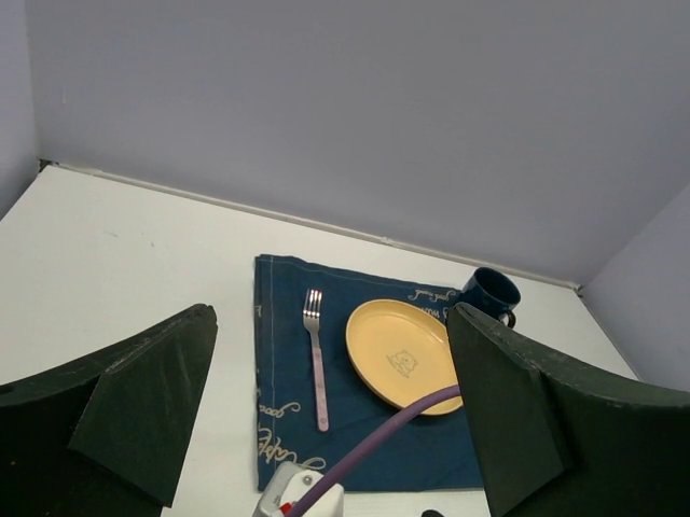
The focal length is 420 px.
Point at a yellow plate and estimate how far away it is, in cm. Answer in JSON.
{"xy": [399, 349], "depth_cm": 62.6}
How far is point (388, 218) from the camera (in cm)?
84.3
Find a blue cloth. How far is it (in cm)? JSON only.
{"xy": [429, 455], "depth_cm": 51.3}
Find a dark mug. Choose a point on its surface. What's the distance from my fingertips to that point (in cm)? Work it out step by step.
Where the fingertips would meet: pixel (331, 310), depth ≈ 14.9 cm
Dark mug: pixel (490, 291), depth ≈ 74.5 cm
Forward = object depth - fingertip depth = 74.5 - 14.9 = 59.6 cm
Right of the fingertips ≈ 25.7 cm
Down from the fingertips ≈ 3.1 cm
Distance = √(forward² + right² + down²) = √(59.6² + 25.7² + 3.1²) = 65.0 cm
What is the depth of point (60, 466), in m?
0.071
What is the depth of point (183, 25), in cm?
58.0
